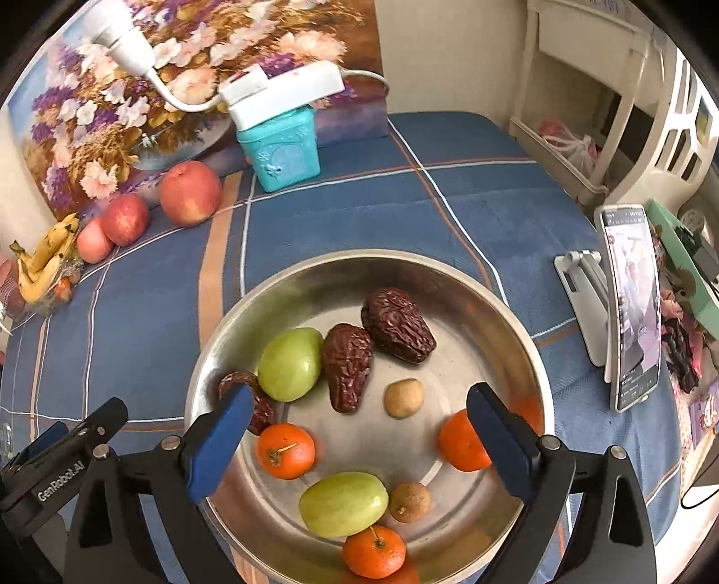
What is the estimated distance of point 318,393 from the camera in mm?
179

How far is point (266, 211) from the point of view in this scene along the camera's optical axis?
0.849 ft

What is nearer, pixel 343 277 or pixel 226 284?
pixel 343 277

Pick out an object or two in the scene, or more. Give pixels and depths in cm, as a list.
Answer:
- steel bowl (454,274): 17.6 cm
- round tangerine (286,450): 13.5 cm

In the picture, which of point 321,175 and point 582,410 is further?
point 321,175

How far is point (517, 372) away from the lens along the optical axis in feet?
0.495

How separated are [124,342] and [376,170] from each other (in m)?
0.329

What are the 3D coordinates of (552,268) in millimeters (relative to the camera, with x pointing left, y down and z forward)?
(-179, -36, 206)

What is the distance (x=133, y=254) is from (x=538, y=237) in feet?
1.527

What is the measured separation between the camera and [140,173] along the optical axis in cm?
26.3

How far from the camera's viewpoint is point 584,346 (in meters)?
0.170

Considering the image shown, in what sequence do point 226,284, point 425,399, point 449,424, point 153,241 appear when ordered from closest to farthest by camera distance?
point 449,424 → point 425,399 → point 226,284 → point 153,241

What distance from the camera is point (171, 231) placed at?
27.0cm

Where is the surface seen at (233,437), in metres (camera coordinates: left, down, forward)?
(0.045, 0.047, 0.085)

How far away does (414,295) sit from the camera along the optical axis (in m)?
0.191

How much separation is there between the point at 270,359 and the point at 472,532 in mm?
167

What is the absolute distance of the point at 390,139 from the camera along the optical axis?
0.314m

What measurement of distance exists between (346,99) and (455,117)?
0.649ft
